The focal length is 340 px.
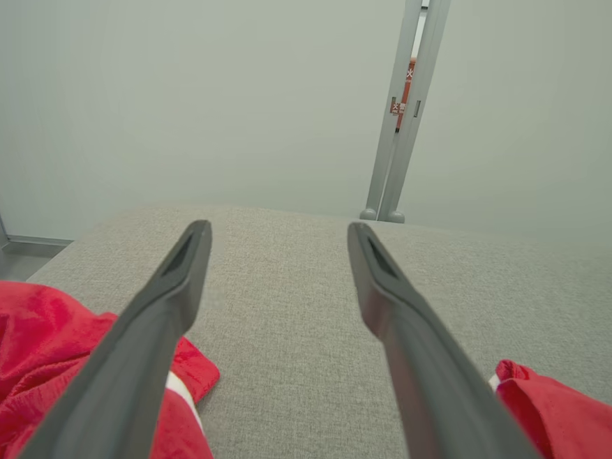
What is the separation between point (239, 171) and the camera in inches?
31.59

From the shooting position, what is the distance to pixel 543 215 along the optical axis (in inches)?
34.04

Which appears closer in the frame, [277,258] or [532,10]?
[277,258]

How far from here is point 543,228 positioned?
0.881 m

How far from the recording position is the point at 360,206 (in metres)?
0.854

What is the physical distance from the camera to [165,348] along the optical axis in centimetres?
7.0

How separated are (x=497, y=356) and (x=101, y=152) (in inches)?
33.49

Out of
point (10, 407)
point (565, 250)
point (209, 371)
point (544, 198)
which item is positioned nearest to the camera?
point (10, 407)

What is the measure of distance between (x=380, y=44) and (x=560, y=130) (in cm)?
42.9

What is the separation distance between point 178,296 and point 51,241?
1.034 metres

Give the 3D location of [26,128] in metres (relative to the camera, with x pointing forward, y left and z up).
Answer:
(0.726, 0.669, 0.243)

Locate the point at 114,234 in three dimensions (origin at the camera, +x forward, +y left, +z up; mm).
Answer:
(418, 248, -7)

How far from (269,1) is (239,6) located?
61 millimetres

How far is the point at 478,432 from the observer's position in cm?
5.6

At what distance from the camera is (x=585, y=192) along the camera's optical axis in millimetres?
835

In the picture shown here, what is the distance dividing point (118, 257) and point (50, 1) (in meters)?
0.634

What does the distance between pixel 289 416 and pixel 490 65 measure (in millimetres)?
754

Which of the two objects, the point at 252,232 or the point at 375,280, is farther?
the point at 252,232

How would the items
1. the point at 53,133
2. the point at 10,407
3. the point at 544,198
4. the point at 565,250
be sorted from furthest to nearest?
the point at 544,198 > the point at 53,133 > the point at 565,250 > the point at 10,407

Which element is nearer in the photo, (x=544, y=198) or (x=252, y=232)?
(x=252, y=232)

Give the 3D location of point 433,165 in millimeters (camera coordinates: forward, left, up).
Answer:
(805, -287, 147)

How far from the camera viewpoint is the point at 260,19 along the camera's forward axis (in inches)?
25.62

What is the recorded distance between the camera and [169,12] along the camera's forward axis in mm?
634
